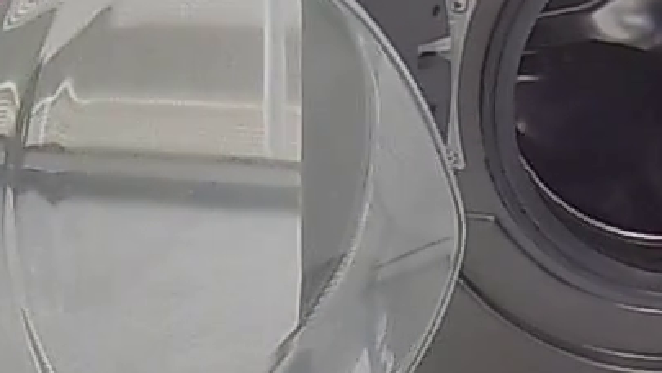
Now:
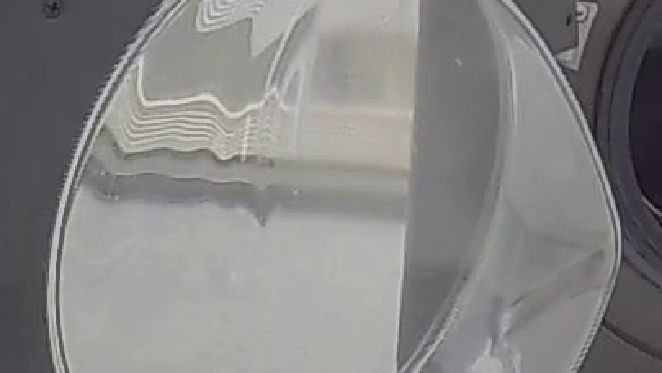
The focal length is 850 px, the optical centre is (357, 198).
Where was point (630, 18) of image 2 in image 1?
[510, 7]
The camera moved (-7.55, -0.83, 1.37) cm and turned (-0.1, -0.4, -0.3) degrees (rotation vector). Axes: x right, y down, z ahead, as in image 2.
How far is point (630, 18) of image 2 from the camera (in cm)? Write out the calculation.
Same point in image 1: (510, 7)
Lens distortion: too large to triangulate
Estimated depth ~ 55.3 cm
